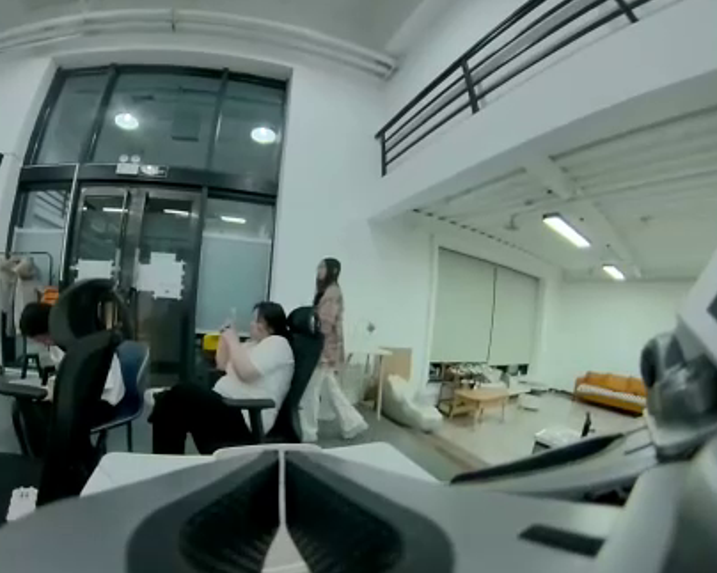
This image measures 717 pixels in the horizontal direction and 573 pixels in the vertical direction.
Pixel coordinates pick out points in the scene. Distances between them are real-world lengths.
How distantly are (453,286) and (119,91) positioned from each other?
18.573ft

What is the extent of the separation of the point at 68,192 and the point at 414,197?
4055mm

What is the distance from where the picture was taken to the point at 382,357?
3.233 metres

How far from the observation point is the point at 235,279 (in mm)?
2946

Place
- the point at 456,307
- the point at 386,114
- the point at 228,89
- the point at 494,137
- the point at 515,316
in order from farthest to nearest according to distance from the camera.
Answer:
1. the point at 515,316
2. the point at 456,307
3. the point at 386,114
4. the point at 228,89
5. the point at 494,137

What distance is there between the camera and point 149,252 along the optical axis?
2.425m

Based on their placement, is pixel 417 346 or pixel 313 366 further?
pixel 417 346

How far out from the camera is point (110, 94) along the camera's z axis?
89.01 inches

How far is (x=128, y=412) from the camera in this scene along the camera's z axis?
0.952 metres

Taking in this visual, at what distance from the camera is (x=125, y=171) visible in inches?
88.25

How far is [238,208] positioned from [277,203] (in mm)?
491

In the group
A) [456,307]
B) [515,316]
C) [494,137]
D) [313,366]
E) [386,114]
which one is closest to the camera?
[313,366]

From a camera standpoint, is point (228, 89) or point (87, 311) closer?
point (87, 311)

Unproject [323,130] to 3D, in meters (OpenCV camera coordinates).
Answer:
(-0.367, -2.079, 3.367)

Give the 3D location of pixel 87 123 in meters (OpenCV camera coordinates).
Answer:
(-3.243, -2.327, 2.103)

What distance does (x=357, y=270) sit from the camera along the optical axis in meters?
3.440

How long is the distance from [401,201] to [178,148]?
278.0 cm

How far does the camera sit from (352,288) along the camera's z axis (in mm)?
3384

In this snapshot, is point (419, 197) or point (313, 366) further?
point (419, 197)

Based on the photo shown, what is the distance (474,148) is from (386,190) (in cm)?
130.6

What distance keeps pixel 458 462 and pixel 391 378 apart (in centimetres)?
127.0

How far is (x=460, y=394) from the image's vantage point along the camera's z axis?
143.43 inches

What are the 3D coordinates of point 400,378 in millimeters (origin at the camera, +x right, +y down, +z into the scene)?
(576, 1185, 3446)
